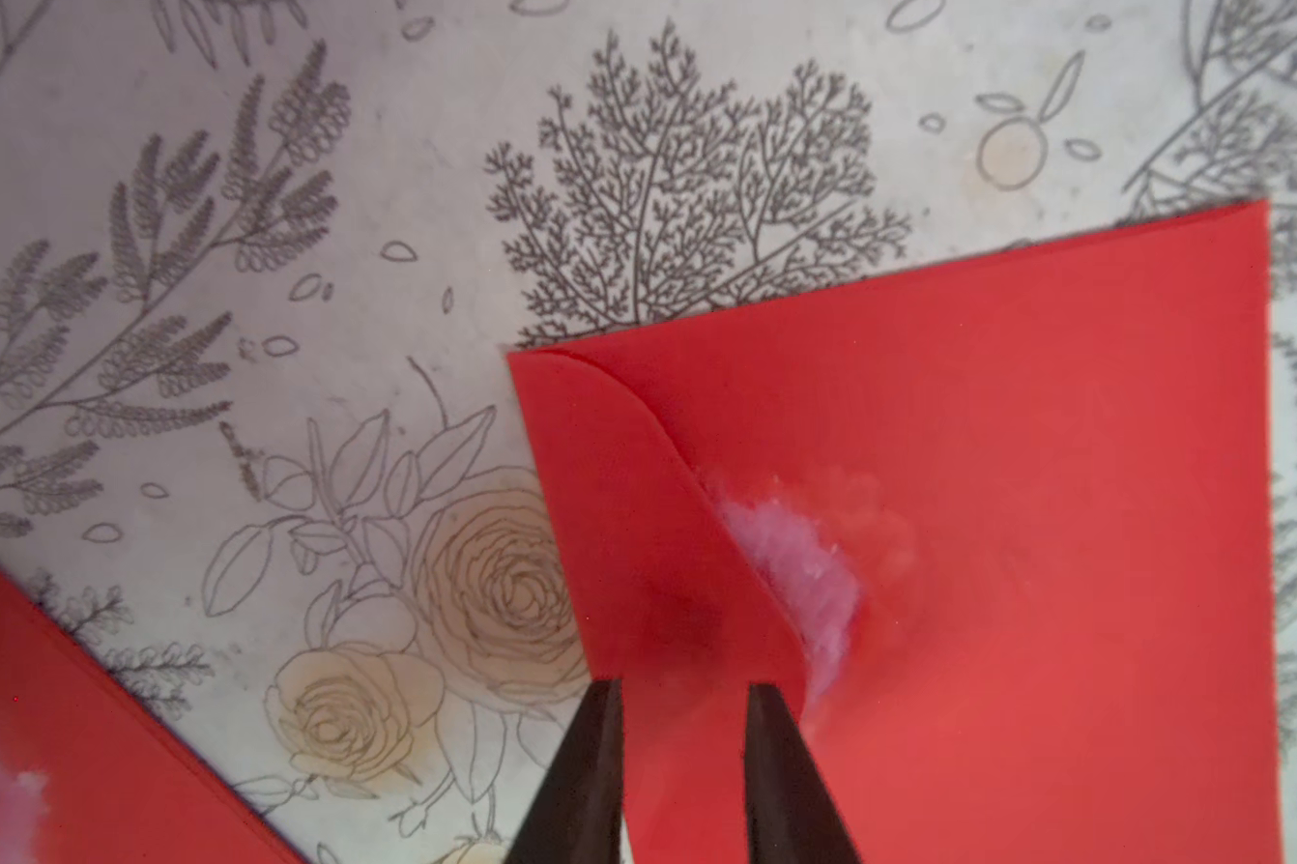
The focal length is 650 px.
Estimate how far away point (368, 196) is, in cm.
9.5
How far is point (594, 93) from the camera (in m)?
0.09
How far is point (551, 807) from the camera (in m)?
0.07
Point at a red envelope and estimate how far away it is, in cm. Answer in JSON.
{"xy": [1002, 422], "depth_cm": 9.7}
